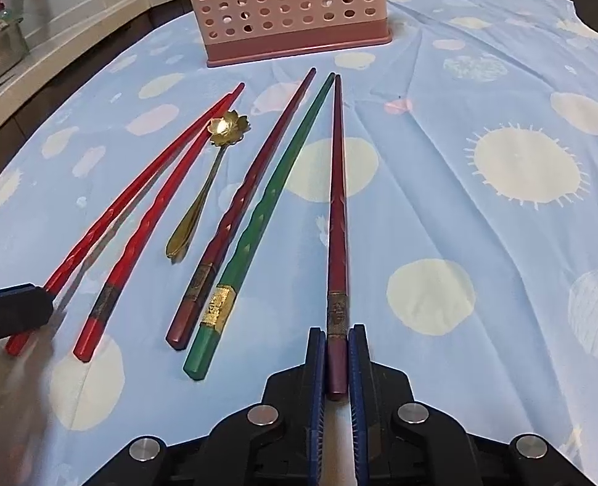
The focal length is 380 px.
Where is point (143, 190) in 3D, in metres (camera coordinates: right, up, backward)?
(-0.099, 0.033, -0.227)

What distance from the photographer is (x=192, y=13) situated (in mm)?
576

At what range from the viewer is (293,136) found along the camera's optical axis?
226 millimetres

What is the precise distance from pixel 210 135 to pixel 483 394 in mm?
224

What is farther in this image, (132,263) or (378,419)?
(132,263)

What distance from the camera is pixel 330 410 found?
11.8 cm

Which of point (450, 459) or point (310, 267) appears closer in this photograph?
point (450, 459)

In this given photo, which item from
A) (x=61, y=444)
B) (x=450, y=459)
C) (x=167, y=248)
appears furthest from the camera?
(x=167, y=248)

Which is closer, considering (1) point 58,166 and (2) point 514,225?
(2) point 514,225

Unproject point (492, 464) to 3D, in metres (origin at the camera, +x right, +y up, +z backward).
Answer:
(0.037, -0.044, -0.059)

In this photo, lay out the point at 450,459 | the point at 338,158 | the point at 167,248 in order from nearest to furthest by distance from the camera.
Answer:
the point at 450,459
the point at 167,248
the point at 338,158

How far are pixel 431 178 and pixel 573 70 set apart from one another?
0.688 feet

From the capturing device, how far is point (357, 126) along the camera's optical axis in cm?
22.4

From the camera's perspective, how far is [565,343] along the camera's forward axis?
0.110m

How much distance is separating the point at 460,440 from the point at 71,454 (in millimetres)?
148

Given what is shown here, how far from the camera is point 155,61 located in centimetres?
41.6

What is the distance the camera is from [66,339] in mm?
161

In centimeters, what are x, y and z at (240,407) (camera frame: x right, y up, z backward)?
(-2.2, -5.7, -12.5)

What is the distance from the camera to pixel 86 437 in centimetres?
12.5

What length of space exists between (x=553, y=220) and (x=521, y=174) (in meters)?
0.034

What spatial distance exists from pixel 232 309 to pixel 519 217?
0.133 metres

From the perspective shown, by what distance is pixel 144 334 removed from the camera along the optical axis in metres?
0.154
